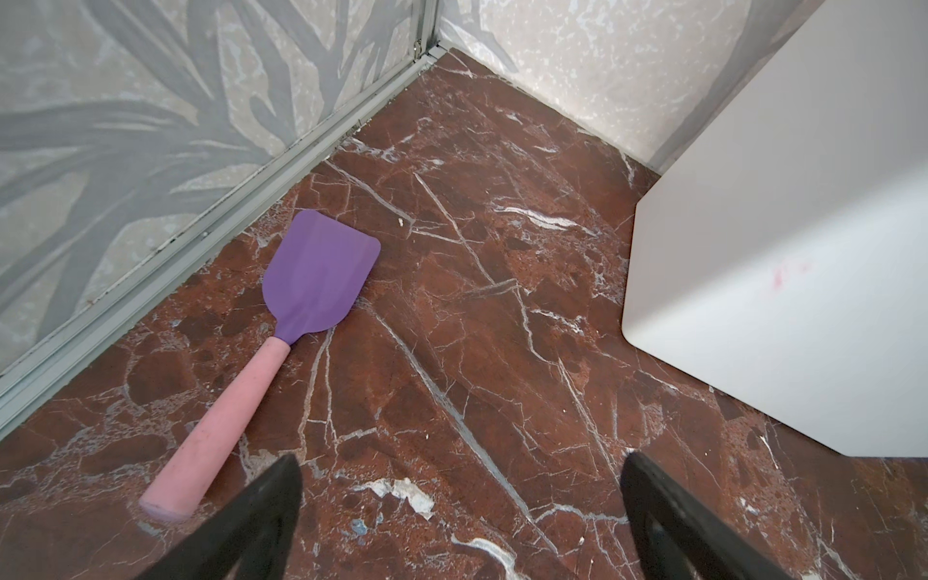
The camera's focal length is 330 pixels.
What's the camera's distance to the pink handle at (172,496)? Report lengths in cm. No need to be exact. About 17 cm.
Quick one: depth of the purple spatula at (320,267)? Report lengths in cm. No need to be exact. About 26 cm.
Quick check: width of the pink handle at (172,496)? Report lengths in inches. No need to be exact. About 1 in.
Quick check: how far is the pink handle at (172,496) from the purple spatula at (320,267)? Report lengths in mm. About 151 mm.
